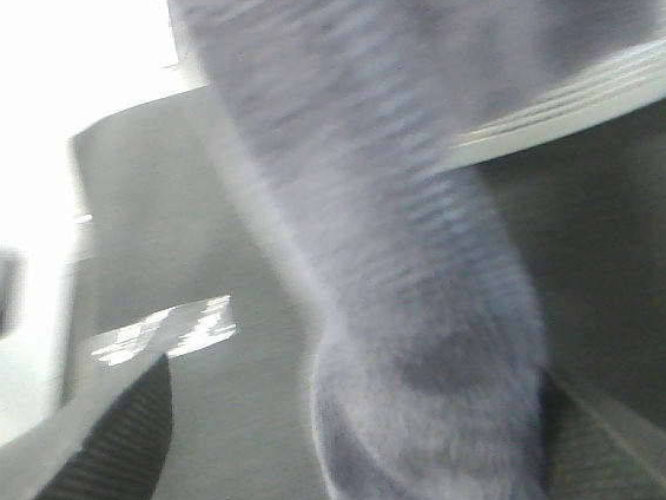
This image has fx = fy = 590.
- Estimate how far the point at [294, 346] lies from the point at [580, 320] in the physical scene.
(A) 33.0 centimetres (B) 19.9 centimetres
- B
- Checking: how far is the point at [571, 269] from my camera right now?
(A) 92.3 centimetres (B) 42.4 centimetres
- B
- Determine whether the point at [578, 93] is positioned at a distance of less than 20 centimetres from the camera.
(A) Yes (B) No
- B
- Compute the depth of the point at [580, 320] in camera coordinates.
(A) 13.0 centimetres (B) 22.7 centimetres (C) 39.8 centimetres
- C
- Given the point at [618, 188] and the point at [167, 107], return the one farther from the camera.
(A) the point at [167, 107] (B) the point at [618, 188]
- A
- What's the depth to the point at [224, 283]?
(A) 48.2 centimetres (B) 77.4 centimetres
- A
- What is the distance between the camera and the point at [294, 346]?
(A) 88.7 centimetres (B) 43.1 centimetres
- B
